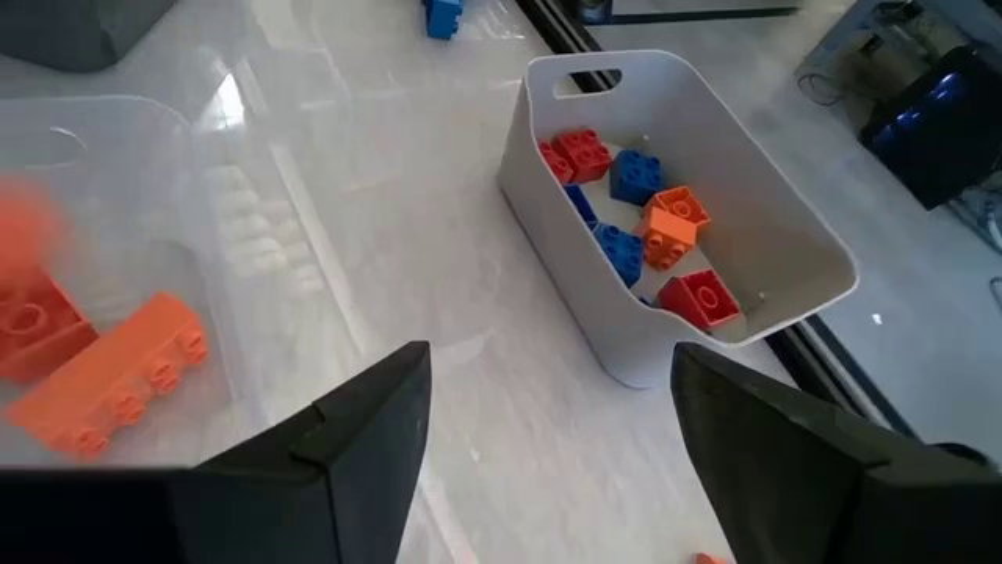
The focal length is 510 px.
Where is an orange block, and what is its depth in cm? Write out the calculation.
Pixel: (91, 398)
Edge pixels: (88, 348), (140, 416)
Apparent size = √((140 − 88)² + (416 − 348)²) = 86 px
True size ≈ 3.3 cm
Distance from the camera = focal length × true size / apparent size = 510 × 3.3 / 86 = 19.6 cm
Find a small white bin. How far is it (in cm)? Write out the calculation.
Pixel: (774, 251)
Edge pixels: (580, 55), (745, 343)
Apparent size = √((745 − 580)² + (343 − 55)²) = 332 px
True size ≈ 19.9 cm
Distance from the camera = focal length × true size / apparent size = 510 × 19.9 / 332 = 30.6 cm
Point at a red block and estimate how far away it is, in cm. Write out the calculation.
Pixel: (694, 295)
Edge pixels: (680, 278), (713, 325)
Apparent size = √((713 − 680)² + (325 − 278)²) = 57 px
True size ≈ 3.3 cm
Distance from the camera = focal length × true size / apparent size = 510 × 3.3 / 57 = 29.5 cm
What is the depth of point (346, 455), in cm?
6.3
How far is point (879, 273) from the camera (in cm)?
184.5
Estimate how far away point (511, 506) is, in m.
0.242
